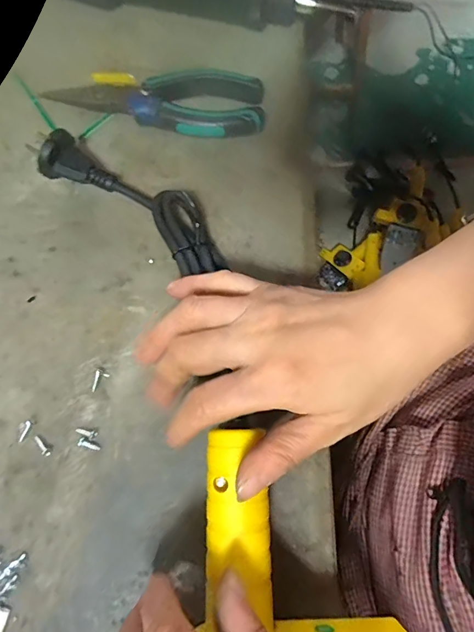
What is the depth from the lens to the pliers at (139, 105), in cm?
29.2
